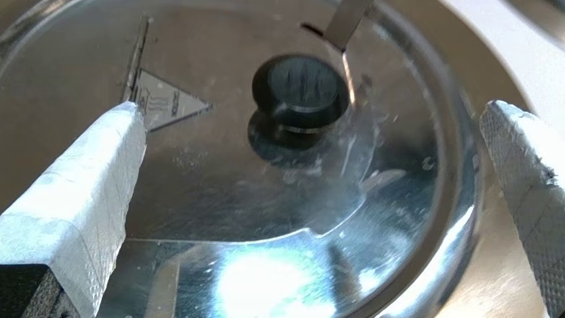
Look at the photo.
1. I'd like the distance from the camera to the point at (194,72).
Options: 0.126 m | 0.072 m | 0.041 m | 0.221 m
0.221 m
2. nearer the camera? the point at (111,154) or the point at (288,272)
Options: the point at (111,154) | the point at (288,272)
the point at (111,154)
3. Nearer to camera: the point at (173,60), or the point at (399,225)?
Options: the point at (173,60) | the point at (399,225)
the point at (399,225)
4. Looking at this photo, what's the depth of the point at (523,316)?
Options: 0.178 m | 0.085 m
0.178 m
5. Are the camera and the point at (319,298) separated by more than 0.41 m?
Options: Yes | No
No
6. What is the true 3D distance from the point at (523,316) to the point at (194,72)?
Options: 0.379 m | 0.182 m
0.182 m
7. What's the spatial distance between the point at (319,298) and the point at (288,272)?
0.015 m
